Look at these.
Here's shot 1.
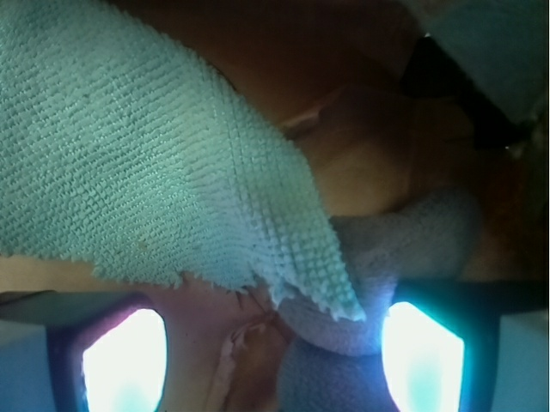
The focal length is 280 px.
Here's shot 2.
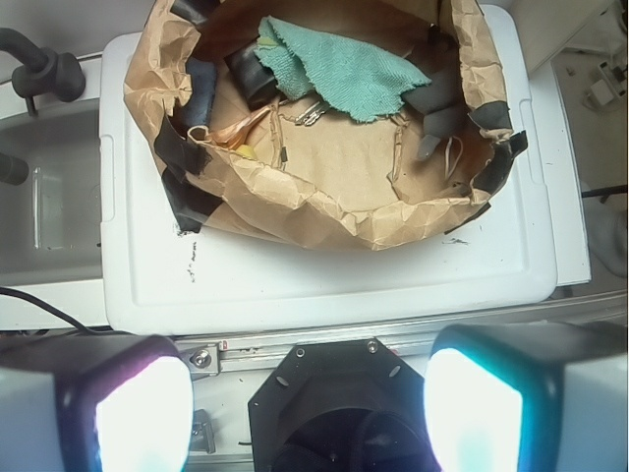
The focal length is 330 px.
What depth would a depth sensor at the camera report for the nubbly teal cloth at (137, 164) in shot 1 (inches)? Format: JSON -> {"result_in": 2.9}
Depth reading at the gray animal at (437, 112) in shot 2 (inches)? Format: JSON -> {"result_in": 10.4}
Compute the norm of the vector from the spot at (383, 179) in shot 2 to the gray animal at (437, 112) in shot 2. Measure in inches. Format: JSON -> {"result_in": 2.8}
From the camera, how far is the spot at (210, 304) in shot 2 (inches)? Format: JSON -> {"result_in": 11.4}
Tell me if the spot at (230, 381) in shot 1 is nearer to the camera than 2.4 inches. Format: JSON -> {"result": false}
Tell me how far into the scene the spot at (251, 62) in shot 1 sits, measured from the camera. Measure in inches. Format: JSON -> {"result_in": 3.4}
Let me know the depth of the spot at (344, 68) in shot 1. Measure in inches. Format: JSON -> {"result_in": 3.4}
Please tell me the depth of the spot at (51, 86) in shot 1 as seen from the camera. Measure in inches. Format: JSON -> {"result_in": 2.5}
